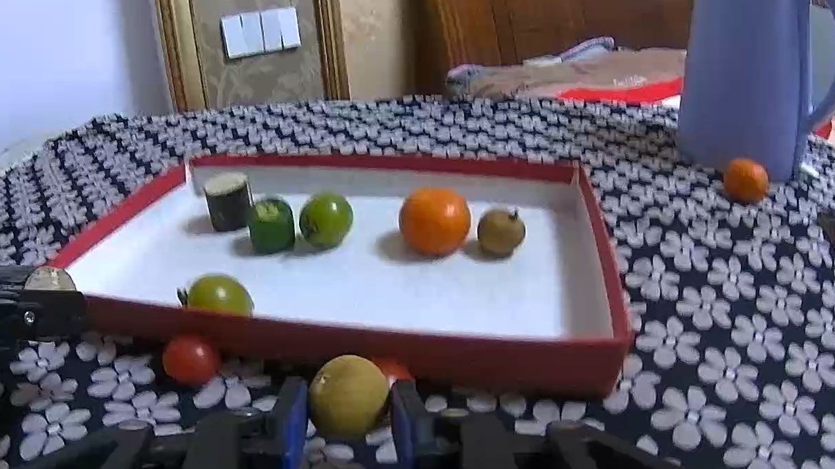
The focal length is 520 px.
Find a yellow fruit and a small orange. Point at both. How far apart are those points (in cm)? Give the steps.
Yellow fruit: at (349, 396), depth ≈ 13.5 cm
Small orange: at (744, 179), depth ≈ 33.6 cm
Offset in the image plane ≈ 35.0 cm
Depth offset = 33.6 − 13.5 = 20.1 cm
Distance = √(offset in the image plane² + depth offset²) = √(35.0² + 20.1²) = 40.4 cm
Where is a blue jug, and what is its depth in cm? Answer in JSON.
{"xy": [750, 61], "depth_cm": 34.9}
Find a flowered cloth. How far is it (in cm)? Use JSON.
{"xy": [744, 378], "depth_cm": 19.0}
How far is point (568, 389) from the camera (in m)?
0.202
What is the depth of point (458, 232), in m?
0.297
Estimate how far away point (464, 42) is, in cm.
120.0
